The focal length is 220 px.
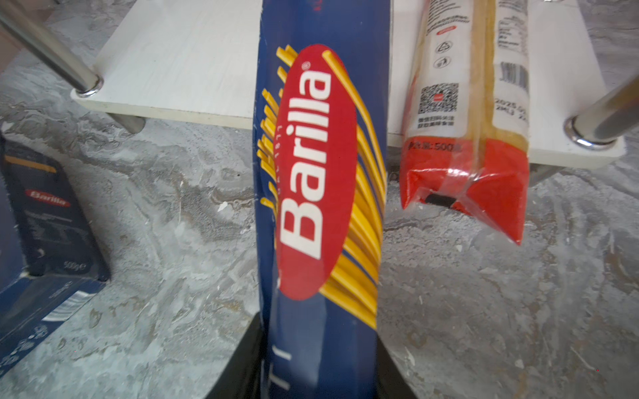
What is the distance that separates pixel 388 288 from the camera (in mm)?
199

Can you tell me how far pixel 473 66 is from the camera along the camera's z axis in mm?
155

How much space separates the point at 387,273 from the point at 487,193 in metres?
0.103

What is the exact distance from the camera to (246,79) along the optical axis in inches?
8.75

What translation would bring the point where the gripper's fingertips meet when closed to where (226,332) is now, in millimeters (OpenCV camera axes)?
(-69, 65, 106)

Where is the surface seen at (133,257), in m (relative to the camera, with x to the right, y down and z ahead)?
(-0.180, 0.062, 0.236)

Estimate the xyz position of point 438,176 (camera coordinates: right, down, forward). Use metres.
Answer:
(0.082, -0.011, 0.137)

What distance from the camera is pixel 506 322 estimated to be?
18.1cm

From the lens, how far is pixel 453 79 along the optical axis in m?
0.154

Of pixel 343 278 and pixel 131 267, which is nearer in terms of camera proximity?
pixel 343 278

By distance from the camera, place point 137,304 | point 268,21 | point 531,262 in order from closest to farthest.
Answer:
point 268,21, point 531,262, point 137,304

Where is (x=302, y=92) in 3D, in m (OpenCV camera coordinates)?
(-0.001, -0.036, 0.083)

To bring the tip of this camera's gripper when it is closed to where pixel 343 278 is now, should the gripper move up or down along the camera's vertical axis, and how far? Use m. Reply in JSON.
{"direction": "up", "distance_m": 0.029}

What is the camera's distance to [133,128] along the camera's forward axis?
29.4 centimetres

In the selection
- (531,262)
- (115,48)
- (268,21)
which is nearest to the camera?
(268,21)

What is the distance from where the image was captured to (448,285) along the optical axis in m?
0.195

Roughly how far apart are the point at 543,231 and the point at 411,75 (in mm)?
179

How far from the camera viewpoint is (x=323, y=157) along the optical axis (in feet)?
0.238

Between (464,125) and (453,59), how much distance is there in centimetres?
5.5

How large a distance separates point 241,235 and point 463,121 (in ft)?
0.679

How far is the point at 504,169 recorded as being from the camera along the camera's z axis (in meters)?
0.127

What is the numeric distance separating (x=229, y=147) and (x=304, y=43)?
206mm

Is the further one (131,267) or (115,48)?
(115,48)

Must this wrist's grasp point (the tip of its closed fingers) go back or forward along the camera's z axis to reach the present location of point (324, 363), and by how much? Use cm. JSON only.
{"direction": "back", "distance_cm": 3.7}

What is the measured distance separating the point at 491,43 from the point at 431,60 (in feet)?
0.133

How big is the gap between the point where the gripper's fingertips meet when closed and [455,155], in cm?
12.5

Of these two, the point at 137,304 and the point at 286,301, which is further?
the point at 137,304
